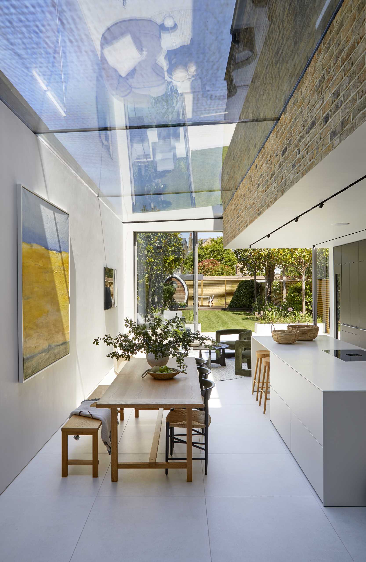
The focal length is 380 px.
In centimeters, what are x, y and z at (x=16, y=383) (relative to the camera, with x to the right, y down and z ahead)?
(-138, 85, 314)

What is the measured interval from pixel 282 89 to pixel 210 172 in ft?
8.73

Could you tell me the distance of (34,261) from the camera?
11.4 feet

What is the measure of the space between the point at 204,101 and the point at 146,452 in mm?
3269

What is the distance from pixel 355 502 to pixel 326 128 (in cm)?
260

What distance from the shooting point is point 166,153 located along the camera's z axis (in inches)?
185

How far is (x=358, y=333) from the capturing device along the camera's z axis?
692 cm

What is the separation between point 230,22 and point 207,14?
0.59ft

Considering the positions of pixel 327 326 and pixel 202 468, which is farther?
pixel 327 326

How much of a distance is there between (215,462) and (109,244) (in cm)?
499

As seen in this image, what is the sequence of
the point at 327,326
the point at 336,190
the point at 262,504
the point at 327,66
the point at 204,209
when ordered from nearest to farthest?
the point at 327,66, the point at 262,504, the point at 336,190, the point at 204,209, the point at 327,326

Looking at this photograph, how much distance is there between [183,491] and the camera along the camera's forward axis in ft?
9.78

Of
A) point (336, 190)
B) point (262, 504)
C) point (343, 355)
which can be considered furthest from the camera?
point (343, 355)

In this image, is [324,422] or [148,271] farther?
[148,271]

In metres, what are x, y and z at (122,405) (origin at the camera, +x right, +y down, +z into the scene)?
(-0.47, 0.98, 2.99)

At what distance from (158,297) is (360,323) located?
186 inches

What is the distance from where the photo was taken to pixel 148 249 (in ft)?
31.8

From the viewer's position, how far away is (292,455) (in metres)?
3.57

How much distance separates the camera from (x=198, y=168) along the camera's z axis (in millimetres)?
5375

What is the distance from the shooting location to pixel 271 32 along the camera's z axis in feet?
8.21

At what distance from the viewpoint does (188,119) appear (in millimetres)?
3678

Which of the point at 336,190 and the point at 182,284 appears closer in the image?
the point at 336,190

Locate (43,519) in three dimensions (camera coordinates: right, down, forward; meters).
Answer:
(-0.96, 1.63, 2.59)
